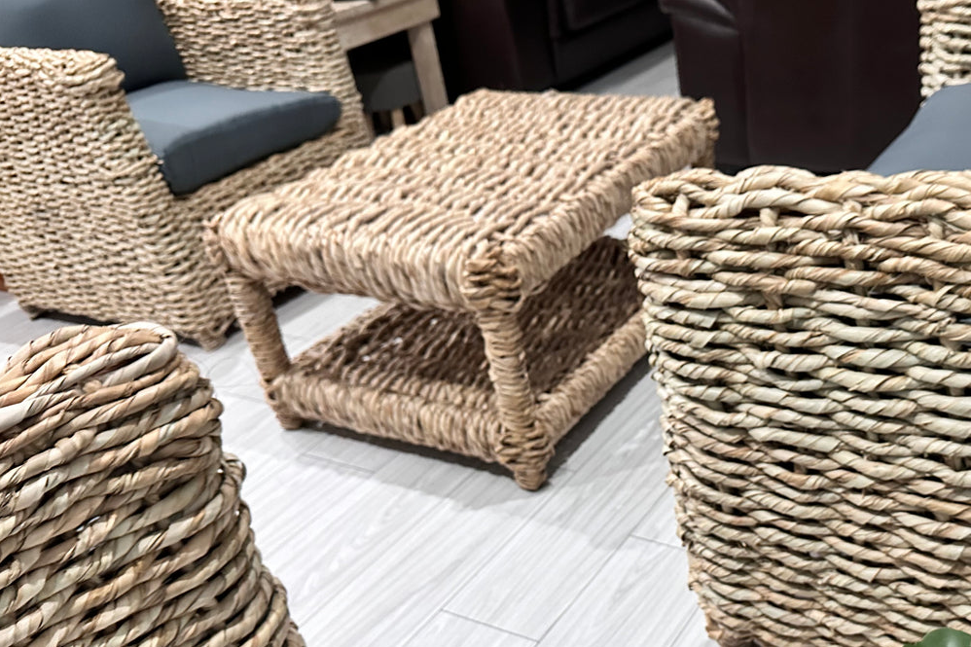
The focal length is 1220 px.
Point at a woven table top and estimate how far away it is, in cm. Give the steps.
Location: (468, 196)
Edges: (232, 263), (712, 128)
Span in pixels = √((712 - 232)² + (263 - 128)²) = 499 px
True span ≈ 98.2 cm
Depth = focal length × true span / span in pixels = 1220 × 98.2 / 499 = 240.1 cm
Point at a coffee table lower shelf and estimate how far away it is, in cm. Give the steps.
Location: (456, 379)
Edges: (276, 411), (642, 335)
Span in pixels = √((642 - 276)² + (411 - 335)²) = 374 px
True span ≈ 78.9 cm
Depth = focal length × true span / span in pixels = 1220 × 78.9 / 374 = 257.4 cm
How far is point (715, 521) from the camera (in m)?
1.78
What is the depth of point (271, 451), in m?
2.64
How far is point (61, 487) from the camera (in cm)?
133.4
